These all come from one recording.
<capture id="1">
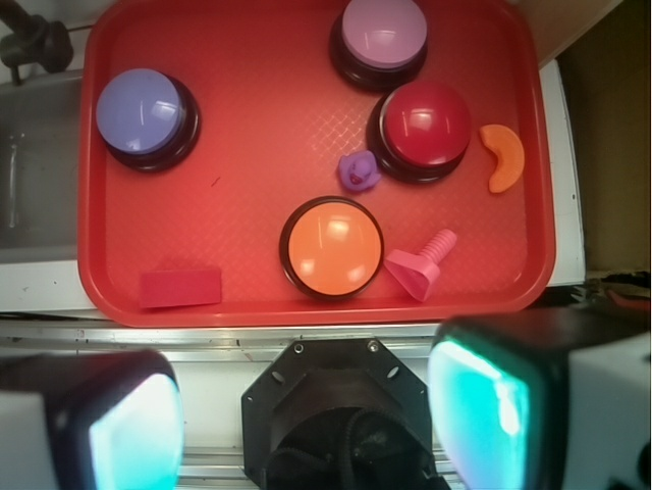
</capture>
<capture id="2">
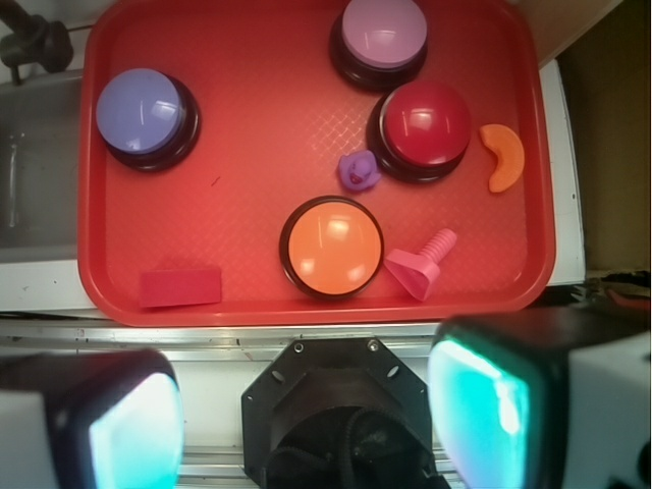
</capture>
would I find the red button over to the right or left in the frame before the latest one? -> Right.
